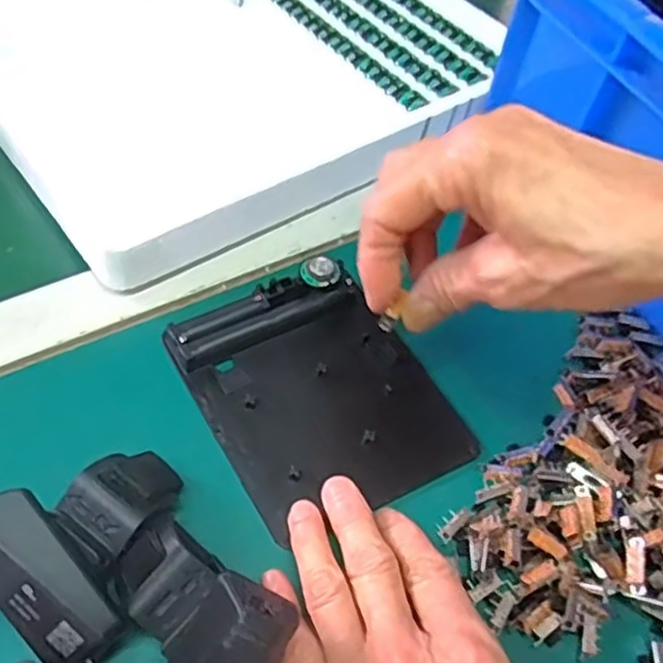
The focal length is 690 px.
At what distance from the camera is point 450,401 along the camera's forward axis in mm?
350

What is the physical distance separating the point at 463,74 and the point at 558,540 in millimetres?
311

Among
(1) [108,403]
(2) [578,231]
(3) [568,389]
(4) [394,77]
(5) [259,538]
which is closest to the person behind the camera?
(2) [578,231]

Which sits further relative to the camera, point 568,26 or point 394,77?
point 394,77

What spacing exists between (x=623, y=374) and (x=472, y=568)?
0.428ft

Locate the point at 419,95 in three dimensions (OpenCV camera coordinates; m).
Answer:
(0.052, -0.142, 0.457)

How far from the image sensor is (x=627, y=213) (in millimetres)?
226

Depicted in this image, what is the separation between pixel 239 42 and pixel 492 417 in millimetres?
305

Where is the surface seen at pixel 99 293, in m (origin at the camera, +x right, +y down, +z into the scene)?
(-0.122, -0.019, 0.355)

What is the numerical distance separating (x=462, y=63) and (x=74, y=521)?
38.2 centimetres

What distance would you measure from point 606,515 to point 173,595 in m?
0.19

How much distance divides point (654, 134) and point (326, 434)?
200mm

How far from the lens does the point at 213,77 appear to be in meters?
0.46

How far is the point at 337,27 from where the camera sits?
19.65 inches

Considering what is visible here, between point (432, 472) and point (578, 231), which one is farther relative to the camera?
point (432, 472)

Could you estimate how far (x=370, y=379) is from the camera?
13.67 inches

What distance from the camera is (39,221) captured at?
38.4 centimetres

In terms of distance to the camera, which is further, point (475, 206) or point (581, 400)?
point (581, 400)

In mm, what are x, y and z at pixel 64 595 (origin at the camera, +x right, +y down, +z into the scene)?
(-95, 94, 227)

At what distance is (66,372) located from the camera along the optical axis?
0.33 metres

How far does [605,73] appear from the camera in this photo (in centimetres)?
35.8

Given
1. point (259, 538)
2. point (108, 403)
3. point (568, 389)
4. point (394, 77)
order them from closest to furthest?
point (259, 538), point (108, 403), point (568, 389), point (394, 77)

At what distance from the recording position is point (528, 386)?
1.191 ft
